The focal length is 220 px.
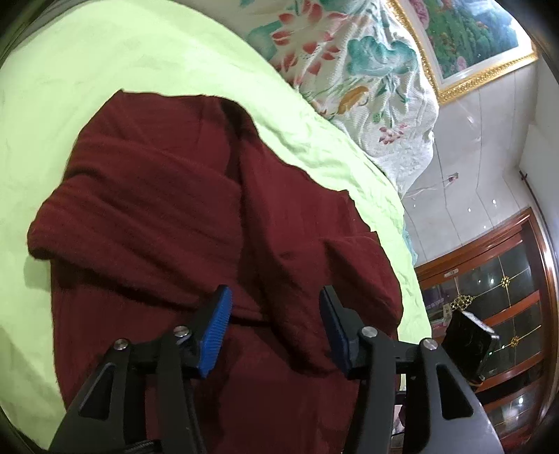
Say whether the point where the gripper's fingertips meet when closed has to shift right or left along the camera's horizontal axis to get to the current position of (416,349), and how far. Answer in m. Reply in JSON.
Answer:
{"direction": "right", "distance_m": 0.060}

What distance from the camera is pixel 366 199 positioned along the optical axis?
527 mm

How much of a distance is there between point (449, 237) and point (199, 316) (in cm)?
222.2

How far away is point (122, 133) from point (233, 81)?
0.733ft

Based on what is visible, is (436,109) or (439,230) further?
(439,230)

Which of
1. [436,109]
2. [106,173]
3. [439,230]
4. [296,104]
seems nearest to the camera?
[106,173]

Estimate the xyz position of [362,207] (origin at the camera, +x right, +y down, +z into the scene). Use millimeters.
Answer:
(206, -64, 479)

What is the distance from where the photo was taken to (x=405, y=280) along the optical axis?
56.3cm

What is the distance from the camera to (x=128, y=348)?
0.06m

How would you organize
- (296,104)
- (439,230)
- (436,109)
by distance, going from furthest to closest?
(439,230) > (436,109) > (296,104)

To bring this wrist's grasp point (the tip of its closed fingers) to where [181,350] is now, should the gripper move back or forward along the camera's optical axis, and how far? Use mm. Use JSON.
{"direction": "back", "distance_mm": 64}

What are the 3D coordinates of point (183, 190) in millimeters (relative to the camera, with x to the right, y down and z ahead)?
(-60, -29, 130)

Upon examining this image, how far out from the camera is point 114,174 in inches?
3.78

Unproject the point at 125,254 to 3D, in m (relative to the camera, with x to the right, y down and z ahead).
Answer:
(-0.084, 0.011, 0.100)

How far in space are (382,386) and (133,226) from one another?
0.14 meters

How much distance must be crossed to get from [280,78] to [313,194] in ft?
0.98

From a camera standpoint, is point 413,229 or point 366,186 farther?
point 413,229

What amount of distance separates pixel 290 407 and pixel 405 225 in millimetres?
1907

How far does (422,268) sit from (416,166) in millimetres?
1415

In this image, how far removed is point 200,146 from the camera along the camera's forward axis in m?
0.18

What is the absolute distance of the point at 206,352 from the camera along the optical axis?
0.239 feet

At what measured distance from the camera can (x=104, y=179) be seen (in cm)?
9.2

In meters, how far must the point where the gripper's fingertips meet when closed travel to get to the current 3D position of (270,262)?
0.04

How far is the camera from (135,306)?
99 mm

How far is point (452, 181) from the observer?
47.01 inches

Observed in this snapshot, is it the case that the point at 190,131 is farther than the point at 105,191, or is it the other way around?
the point at 190,131

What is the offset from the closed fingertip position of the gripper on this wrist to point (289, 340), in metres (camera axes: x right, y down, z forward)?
(0.012, 0.053, 0.033)
